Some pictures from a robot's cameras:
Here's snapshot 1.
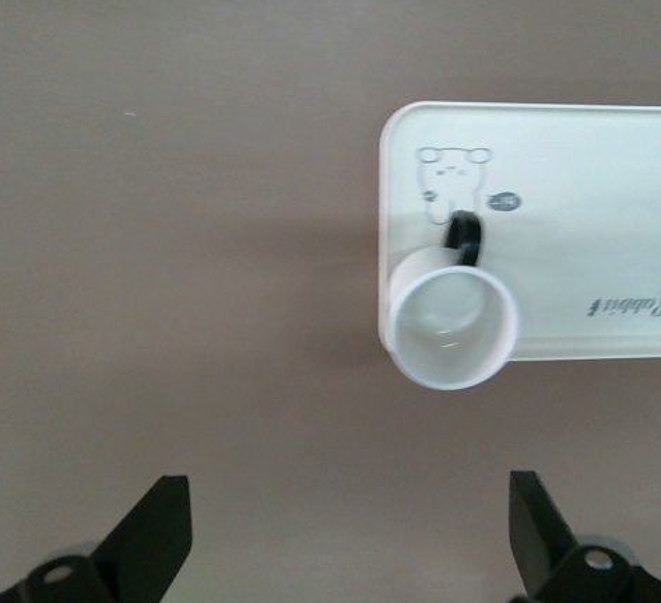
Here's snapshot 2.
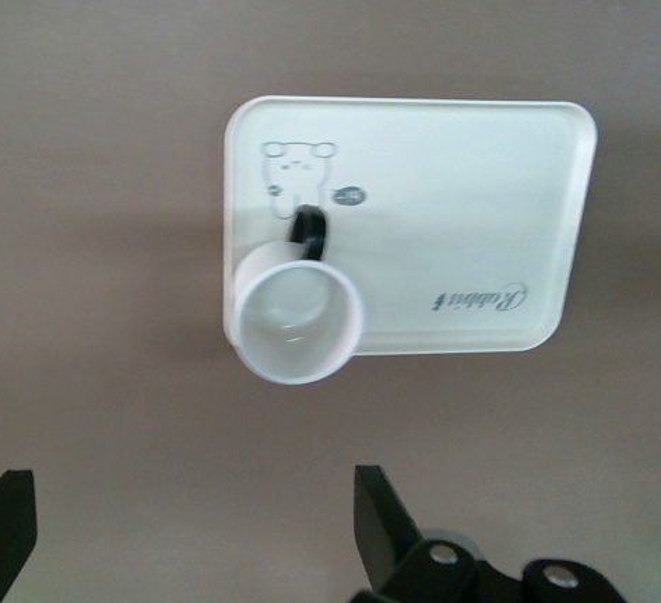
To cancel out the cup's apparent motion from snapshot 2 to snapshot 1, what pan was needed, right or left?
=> right
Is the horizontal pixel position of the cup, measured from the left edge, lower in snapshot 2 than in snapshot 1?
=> yes
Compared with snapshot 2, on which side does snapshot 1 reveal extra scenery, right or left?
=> left
